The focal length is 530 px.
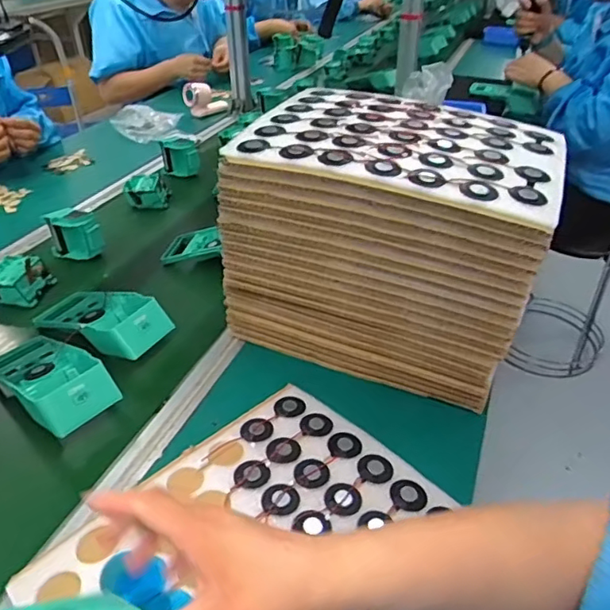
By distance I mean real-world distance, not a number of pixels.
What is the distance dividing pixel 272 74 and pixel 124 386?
5.037 feet

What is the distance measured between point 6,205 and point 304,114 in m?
0.70

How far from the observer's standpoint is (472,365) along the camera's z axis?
545 millimetres

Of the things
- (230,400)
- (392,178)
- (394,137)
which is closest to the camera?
(392,178)

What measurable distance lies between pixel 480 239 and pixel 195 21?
1.57 meters

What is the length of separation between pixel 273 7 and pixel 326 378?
76.14 inches

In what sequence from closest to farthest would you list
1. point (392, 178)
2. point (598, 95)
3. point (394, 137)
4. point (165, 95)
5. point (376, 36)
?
1. point (392, 178)
2. point (394, 137)
3. point (598, 95)
4. point (165, 95)
5. point (376, 36)

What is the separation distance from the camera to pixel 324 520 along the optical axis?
464mm

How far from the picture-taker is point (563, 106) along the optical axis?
1086 millimetres

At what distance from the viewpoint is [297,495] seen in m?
0.49

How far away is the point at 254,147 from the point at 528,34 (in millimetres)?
1039

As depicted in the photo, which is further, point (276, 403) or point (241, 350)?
point (241, 350)

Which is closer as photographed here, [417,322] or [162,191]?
[417,322]

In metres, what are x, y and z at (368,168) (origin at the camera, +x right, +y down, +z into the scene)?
(0.059, -0.126, 0.493)

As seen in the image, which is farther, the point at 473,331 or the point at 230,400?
the point at 230,400

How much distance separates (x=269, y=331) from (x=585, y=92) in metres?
0.83

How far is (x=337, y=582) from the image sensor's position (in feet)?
0.91

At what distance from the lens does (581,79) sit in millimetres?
1075

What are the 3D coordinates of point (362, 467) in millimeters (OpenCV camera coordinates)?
(55, 156, 511)

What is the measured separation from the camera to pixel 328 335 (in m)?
0.62

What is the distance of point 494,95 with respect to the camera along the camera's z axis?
1.32 metres

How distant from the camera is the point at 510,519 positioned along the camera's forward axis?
1.096 ft

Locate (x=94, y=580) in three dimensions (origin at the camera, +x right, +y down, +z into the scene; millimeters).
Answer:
(-166, 218, 422)
